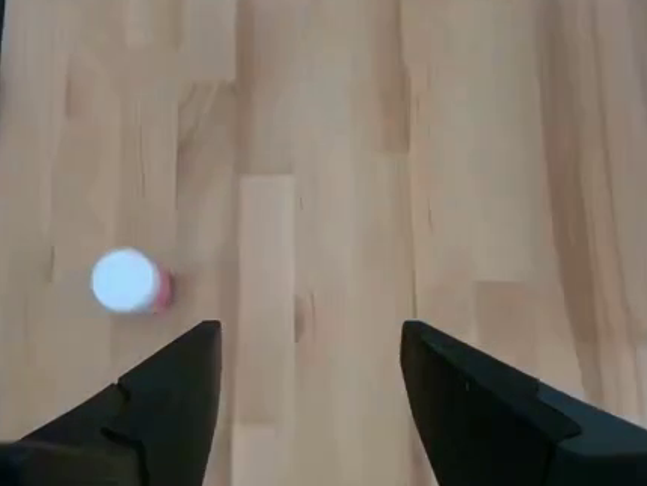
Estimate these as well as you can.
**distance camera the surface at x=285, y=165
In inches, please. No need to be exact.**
15in

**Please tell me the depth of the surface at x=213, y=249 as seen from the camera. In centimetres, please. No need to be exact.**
37cm

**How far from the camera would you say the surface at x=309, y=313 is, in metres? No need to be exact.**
0.37m

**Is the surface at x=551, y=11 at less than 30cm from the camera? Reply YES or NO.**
NO

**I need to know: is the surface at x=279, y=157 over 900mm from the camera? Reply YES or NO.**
NO

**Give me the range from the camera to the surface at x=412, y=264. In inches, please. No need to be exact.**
15in

